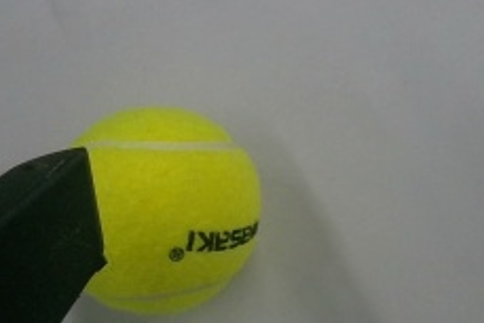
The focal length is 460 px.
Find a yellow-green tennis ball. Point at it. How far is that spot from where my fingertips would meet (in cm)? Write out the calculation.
Where the fingertips would meet: at (329, 197), depth ~ 11.2 cm
Yellow-green tennis ball: at (176, 180), depth ~ 12.5 cm
Ahead = object depth - fingertip depth = 12.5 - 11.2 = 1.3 cm
Right of the fingertips ~ -4.1 cm
Down from the fingertips ~ -0.4 cm
Straight-line distance = sqrt(ahead**2 + right**2 + down**2) = sqrt(1.3**2 + (-4.1)**2 + (-0.4)**2) = 4.3 cm
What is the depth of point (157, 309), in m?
0.137
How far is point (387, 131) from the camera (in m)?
0.209
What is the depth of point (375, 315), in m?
0.169
